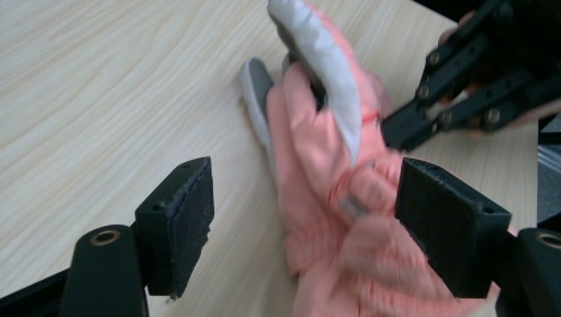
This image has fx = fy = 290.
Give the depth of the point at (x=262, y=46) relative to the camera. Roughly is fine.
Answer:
11 in
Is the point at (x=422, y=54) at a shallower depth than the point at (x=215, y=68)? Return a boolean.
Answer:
false
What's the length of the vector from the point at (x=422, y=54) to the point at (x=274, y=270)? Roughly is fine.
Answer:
11 in
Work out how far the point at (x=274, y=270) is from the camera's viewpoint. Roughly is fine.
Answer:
7 in
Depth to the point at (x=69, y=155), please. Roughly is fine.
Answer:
7 in
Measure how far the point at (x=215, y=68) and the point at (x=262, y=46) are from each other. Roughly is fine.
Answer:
2 in
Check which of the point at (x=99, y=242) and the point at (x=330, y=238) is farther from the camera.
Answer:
the point at (x=330, y=238)
